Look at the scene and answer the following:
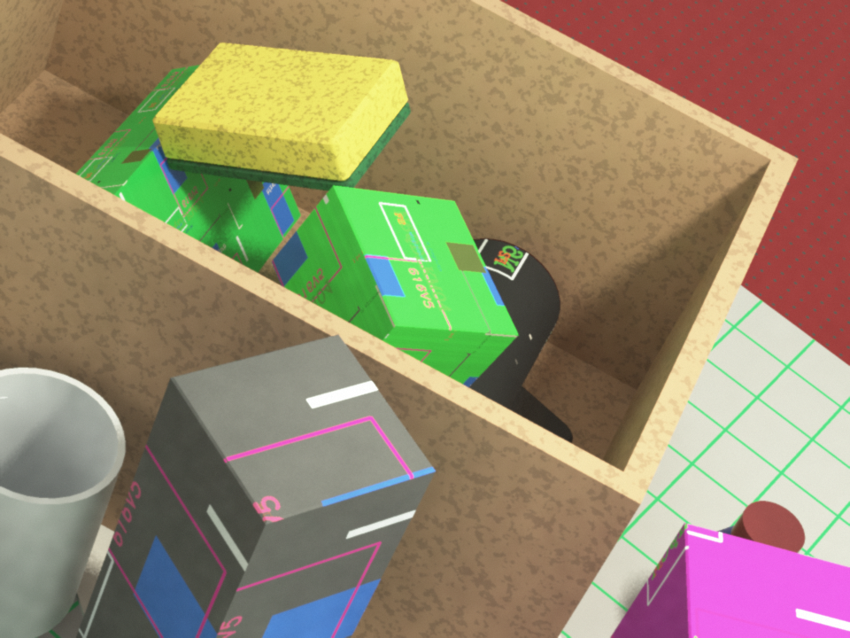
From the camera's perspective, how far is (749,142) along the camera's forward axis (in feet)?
3.396

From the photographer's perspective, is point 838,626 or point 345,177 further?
point 345,177

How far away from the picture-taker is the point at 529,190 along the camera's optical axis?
109.3 centimetres

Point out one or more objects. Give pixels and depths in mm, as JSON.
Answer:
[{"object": "box", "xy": [400, 277], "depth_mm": 943}]

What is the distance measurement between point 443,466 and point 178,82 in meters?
0.293

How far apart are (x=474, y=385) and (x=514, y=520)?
0.147 meters

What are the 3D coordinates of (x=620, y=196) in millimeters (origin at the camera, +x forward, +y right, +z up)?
(1075, 96, 60)

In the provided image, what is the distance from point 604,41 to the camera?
2.834 metres

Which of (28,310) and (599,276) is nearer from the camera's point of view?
(28,310)

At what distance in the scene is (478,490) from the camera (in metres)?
0.874

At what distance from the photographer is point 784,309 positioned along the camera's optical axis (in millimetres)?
2574

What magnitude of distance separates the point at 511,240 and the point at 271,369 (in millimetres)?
340

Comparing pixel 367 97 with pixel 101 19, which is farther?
pixel 101 19

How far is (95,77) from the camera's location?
1156mm

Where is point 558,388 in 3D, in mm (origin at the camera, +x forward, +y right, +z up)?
(1124, 69, -36)

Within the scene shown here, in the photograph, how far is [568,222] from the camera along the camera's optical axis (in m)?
1.096

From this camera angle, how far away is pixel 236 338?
87.5cm

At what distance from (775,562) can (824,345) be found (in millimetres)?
1775
